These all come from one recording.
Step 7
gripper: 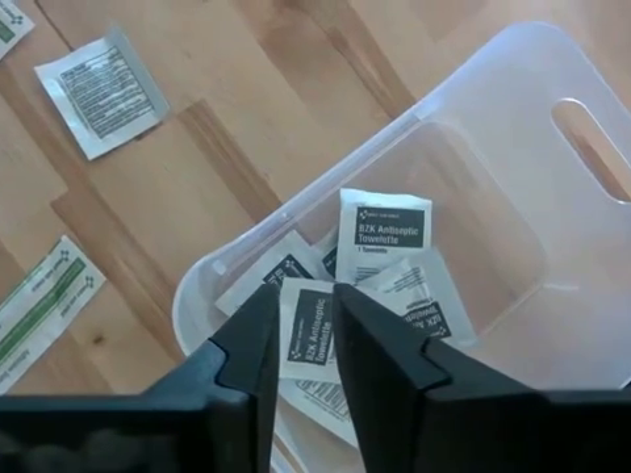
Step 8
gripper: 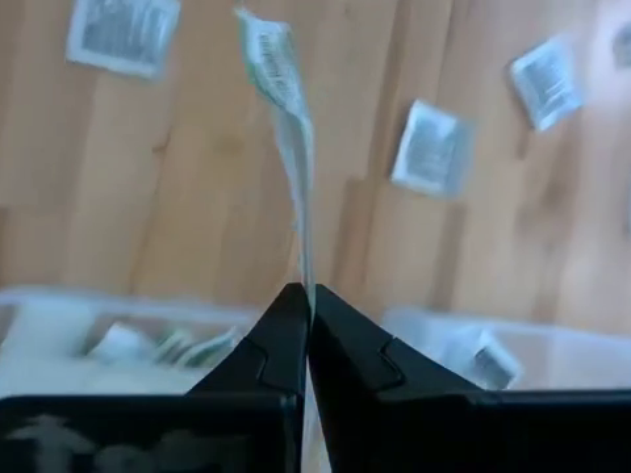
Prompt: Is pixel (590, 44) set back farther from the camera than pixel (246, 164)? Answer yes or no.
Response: yes

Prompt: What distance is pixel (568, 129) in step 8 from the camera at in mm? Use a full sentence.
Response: The camera sees pixel (568, 129) in step 8 at a depth of 359 millimeters.

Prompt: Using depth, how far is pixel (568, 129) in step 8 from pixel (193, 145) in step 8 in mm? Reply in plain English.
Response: Straight-line distance, pixel (568, 129) in step 8 to pixel (193, 145) in step 8: 295 millimeters.

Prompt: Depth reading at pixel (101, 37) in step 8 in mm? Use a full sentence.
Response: Measured from the camera, pixel (101, 37) in step 8 is 233 millimeters away.

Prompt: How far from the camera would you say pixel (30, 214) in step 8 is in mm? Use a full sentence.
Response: The camera is separated from pixel (30, 214) in step 8 by 225 millimeters.

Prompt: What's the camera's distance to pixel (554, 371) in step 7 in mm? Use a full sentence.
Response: Measured from the camera, pixel (554, 371) in step 7 is 260 millimeters away.

